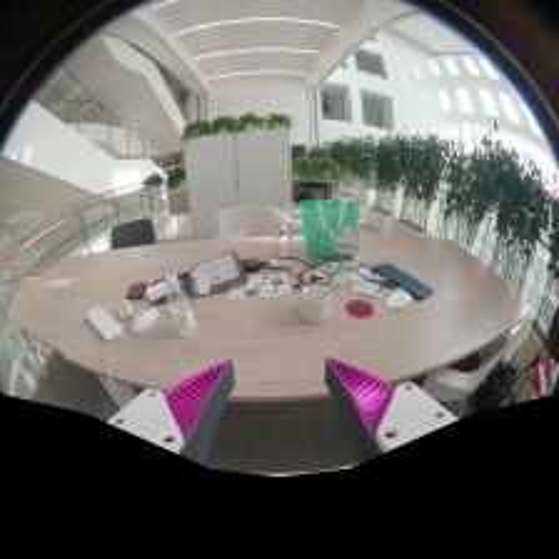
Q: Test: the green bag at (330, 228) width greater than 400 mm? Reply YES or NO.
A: NO.
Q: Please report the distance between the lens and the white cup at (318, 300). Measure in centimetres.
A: 56.3
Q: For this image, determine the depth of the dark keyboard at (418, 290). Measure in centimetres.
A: 69.9
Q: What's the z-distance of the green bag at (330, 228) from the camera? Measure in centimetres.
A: 89.4
